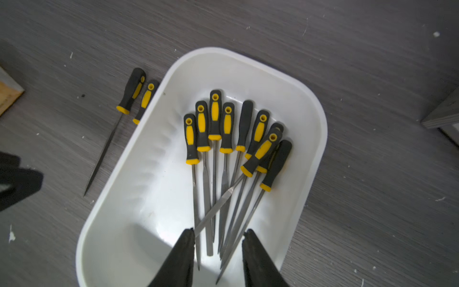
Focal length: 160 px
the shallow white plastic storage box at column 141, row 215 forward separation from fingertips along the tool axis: 0.076 m.
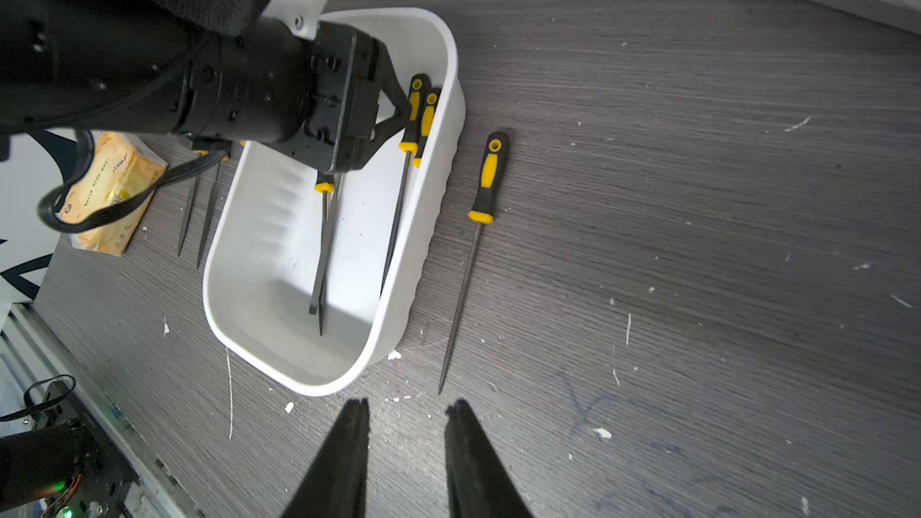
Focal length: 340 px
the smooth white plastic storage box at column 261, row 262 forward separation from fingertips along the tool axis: 0.188 m.
